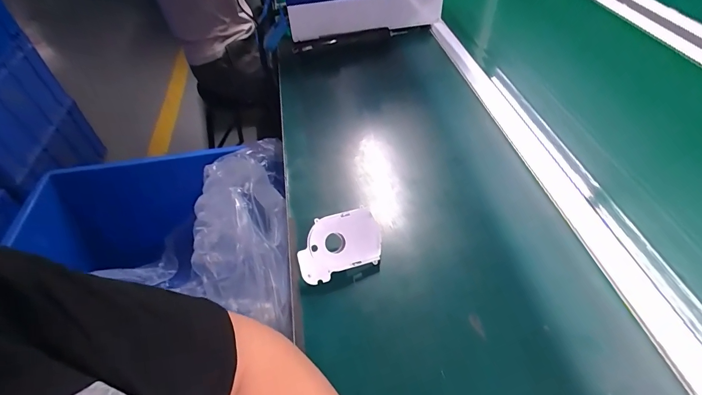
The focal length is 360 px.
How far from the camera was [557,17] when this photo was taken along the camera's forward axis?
3.198ft

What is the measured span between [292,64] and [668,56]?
847 millimetres

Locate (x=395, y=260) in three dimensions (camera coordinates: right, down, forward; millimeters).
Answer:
(53, 75, 434)

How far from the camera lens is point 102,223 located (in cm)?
84.5

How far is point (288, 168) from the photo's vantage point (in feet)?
1.813

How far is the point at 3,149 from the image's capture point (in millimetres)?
1089

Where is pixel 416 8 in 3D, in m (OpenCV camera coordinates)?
(0.141, -0.405, 0.783)

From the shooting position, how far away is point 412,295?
0.405m

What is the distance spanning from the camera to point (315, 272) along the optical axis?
16.41 inches

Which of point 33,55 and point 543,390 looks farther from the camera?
point 33,55

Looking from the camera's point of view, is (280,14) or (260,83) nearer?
(280,14)

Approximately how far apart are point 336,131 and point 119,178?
491mm

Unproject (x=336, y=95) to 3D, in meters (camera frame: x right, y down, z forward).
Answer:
(-0.033, -0.230, 0.825)

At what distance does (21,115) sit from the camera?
112.5 cm

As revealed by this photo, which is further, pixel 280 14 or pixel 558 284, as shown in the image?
pixel 280 14

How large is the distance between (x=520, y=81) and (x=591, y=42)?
0.618 feet

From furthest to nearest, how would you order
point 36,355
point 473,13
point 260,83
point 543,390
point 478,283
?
point 473,13 → point 260,83 → point 478,283 → point 543,390 → point 36,355

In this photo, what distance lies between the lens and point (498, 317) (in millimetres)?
389

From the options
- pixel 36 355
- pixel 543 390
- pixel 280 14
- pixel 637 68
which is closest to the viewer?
pixel 36 355

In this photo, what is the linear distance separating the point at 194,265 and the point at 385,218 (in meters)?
0.312

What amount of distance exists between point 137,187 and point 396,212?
0.630m

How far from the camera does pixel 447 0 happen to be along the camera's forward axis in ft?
4.369

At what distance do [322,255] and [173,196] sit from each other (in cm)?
58.4
